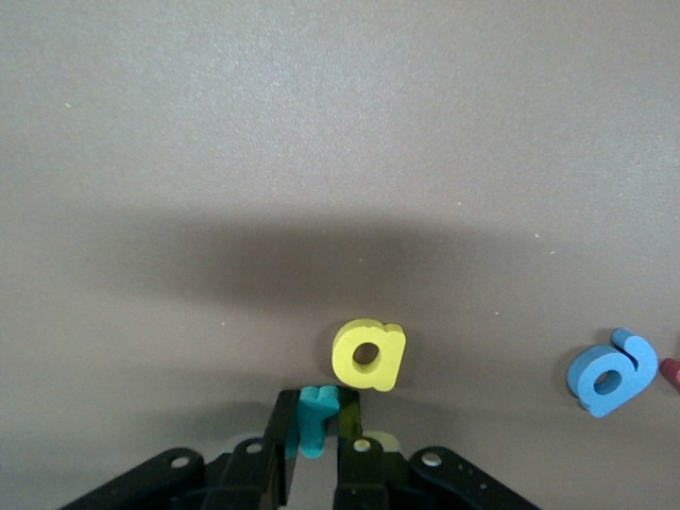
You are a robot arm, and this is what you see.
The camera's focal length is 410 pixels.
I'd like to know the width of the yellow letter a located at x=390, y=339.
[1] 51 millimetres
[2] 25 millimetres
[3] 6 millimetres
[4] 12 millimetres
[2] 25 millimetres

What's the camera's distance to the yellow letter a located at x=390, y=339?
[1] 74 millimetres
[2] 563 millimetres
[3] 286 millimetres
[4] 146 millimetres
[4] 146 millimetres

